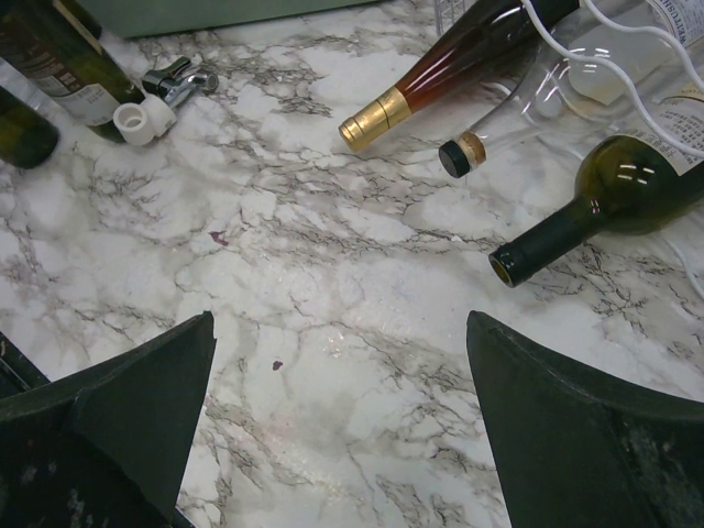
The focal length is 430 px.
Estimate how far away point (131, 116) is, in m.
0.469
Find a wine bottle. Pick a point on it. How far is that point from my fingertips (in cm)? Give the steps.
Where the fingertips would meet: pixel (338, 323), depth ≈ 14.9 cm
Wine bottle: pixel (45, 43), depth ≈ 38.7 cm
Ahead = object depth - fingertip depth = 38.7 - 14.9 = 23.8 cm
Right of the fingertips ≈ -27.6 cm
Down from the fingertips ≈ -22.3 cm
Total distance = √(ahead² + right² + down²) = √(23.8² + (-27.6)² + (-22.3)²) = 42.7 cm
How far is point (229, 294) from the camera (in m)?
0.407
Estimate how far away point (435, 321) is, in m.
0.350
